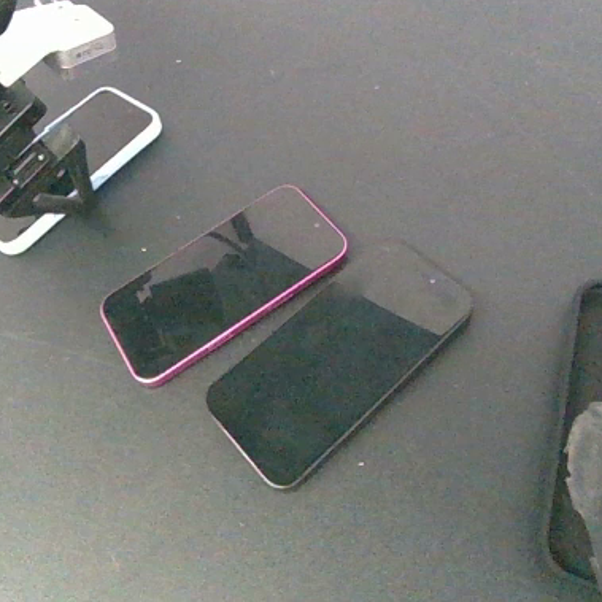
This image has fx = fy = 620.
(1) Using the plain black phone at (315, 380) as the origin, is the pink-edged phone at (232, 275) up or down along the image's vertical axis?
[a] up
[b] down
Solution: [a] up
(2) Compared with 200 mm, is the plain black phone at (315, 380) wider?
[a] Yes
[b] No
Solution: [b] No
